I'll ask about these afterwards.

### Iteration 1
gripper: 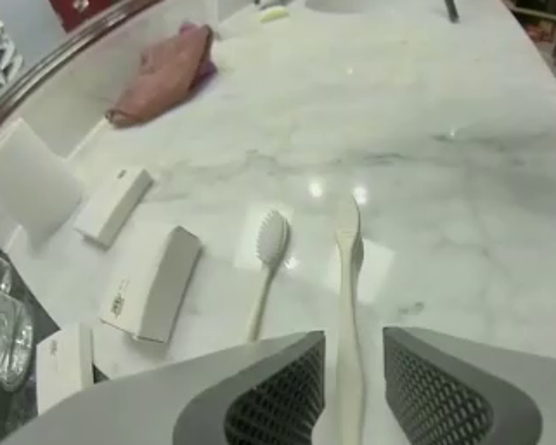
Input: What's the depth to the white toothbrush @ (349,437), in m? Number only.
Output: 0.098
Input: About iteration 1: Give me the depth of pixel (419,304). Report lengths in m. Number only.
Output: 0.117

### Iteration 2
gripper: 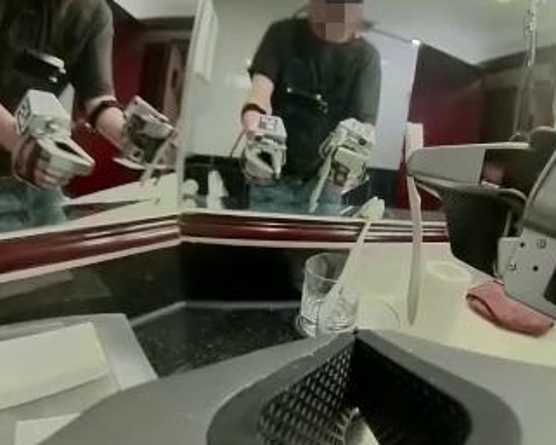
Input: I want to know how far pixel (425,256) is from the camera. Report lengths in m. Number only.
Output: 0.389
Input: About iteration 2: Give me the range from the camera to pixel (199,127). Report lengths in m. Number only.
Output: 1.639
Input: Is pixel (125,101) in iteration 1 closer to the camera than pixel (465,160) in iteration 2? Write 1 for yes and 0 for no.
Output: 0
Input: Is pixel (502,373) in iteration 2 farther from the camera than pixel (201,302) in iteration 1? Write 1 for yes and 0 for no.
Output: 0
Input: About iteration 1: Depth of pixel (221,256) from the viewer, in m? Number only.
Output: 0.173
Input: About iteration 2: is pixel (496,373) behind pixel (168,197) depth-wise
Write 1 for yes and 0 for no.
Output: 0
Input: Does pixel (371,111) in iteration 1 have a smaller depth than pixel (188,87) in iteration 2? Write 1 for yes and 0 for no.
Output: 1
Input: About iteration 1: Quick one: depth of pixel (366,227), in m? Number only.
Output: 0.150
